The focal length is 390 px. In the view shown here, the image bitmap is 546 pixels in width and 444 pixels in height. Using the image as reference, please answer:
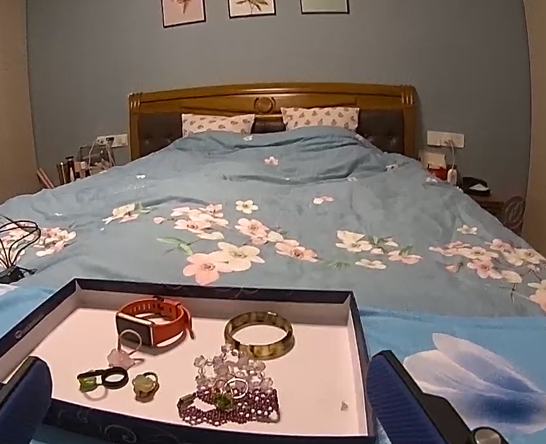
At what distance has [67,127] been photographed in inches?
101.10

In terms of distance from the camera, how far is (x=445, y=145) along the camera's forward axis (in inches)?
89.54

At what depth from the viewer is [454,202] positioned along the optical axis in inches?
46.36

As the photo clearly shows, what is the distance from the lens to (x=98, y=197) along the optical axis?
1201 mm

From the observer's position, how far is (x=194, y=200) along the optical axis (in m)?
0.992

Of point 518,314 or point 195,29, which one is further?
point 195,29

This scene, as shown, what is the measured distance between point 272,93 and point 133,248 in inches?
71.63

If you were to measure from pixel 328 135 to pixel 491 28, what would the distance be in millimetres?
1412

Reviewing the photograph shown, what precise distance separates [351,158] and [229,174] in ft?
2.247

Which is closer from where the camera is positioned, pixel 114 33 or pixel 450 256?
pixel 450 256

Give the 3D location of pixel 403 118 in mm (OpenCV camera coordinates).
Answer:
(794, -618, 2185)

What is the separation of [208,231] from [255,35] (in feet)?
6.163

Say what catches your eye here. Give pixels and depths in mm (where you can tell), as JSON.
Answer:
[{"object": "pink pendant", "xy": [121, 355], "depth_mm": 294}, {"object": "green ring", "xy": [145, 386]}, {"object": "dark blue tray", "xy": [364, 362]}, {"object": "orange watch", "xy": [156, 314]}, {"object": "gold-green bangle", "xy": [259, 334]}]

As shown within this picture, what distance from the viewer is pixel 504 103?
2126 mm

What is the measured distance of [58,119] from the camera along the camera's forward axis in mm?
2558

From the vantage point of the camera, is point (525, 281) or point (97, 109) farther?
point (97, 109)

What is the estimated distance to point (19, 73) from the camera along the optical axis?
2.366 meters

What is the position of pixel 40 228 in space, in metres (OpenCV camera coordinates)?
(-0.677, 0.010, 0.992)
